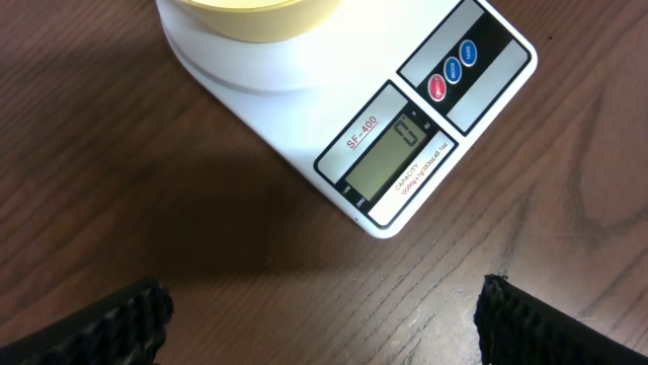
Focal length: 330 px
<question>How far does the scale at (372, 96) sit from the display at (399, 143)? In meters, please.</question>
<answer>about 0.031 m</answer>
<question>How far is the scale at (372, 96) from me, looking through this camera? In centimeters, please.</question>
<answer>about 18.8 cm</answer>
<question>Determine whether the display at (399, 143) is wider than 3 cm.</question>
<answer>no</answer>
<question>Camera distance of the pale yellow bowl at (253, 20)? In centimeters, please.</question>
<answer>about 13.8 cm</answer>
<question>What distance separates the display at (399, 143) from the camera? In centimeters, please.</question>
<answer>about 18.7 cm</answer>
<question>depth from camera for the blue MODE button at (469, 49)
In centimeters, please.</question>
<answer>about 19.4 cm</answer>
